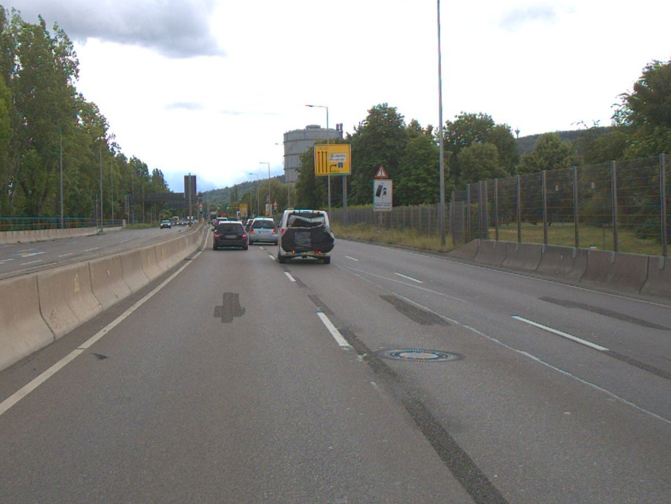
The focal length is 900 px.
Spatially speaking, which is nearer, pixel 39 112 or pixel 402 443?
pixel 402 443

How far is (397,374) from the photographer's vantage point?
9.36 m

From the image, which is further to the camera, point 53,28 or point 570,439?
point 53,28

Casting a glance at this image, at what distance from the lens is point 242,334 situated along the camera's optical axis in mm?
12319

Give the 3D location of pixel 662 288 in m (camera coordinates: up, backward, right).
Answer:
(-0.71, -19.63, 6.89)

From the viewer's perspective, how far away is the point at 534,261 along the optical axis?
92.1 feet

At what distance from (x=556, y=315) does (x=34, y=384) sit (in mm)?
9998

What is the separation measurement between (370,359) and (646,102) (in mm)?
30737

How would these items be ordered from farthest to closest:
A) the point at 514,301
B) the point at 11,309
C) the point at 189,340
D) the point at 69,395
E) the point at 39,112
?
1. the point at 39,112
2. the point at 514,301
3. the point at 189,340
4. the point at 11,309
5. the point at 69,395

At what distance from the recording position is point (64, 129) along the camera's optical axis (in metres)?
76.7

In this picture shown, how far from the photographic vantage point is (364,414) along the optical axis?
749 cm

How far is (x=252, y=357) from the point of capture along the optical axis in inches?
403

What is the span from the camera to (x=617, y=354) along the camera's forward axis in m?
11.1

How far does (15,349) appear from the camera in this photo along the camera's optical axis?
371 inches

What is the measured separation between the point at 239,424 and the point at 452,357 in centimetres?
432

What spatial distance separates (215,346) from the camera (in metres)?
11.1

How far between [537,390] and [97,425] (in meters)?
4.14

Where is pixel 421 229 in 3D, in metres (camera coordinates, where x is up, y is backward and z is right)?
(1.23, -51.51, 4.85)

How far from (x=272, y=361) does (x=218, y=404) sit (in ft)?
8.20

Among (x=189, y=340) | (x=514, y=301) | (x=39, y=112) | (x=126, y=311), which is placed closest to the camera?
(x=189, y=340)

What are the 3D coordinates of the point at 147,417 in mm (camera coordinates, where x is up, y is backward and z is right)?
(-1228, -7013, -1470)

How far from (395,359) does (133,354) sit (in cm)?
302

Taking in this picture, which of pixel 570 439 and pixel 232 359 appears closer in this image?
pixel 570 439
